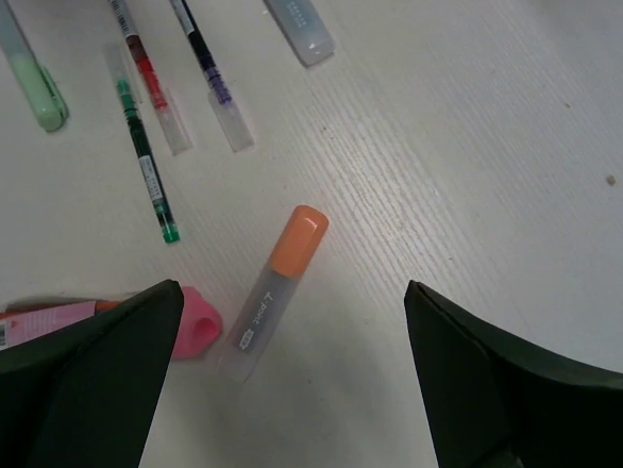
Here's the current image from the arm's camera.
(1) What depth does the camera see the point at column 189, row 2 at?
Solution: Roughly 28.7 centimetres.
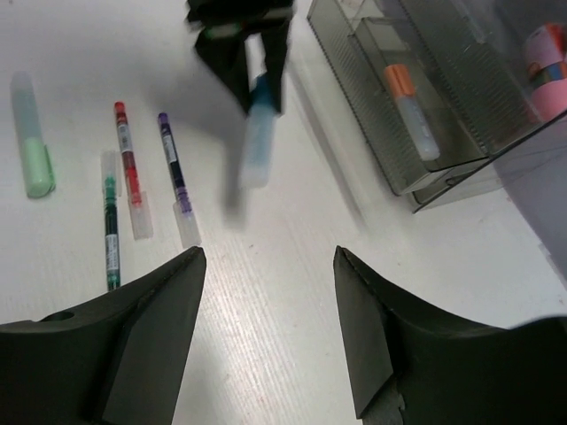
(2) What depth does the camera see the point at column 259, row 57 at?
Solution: Roughly 42.5 centimetres.
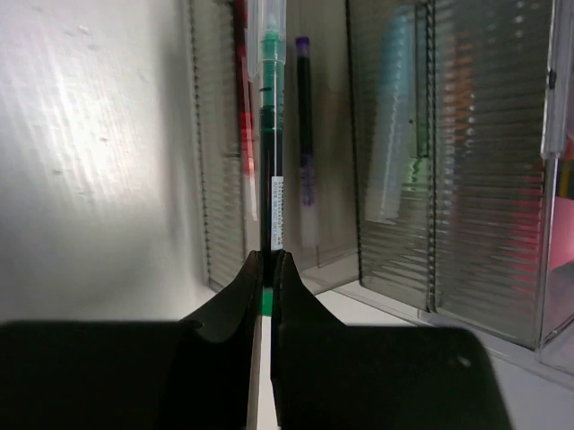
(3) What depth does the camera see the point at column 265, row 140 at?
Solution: Roughly 13.5 centimetres.
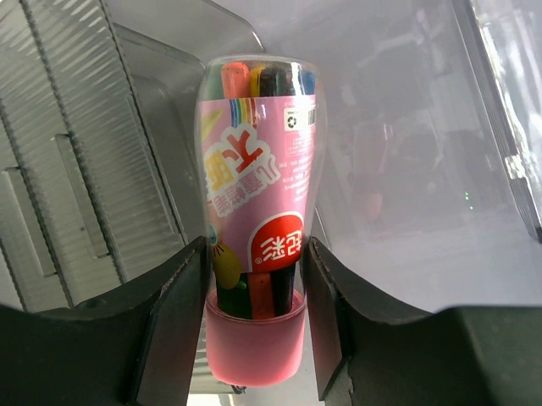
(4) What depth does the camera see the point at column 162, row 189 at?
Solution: Roughly 15.6 centimetres.
